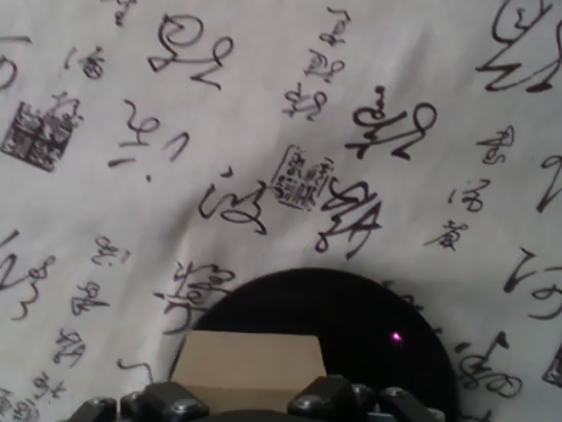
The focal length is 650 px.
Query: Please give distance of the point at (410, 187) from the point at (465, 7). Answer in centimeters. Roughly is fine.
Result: 9 centimeters
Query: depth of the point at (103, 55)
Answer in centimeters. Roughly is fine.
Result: Estimated at 33 centimeters.
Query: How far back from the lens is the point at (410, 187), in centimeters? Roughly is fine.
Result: Depth: 33 centimeters.
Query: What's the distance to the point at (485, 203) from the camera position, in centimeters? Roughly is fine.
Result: 34 centimeters or so.
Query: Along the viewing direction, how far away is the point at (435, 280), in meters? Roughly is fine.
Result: Approximately 0.34 meters.
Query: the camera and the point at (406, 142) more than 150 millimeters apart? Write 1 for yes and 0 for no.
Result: 1
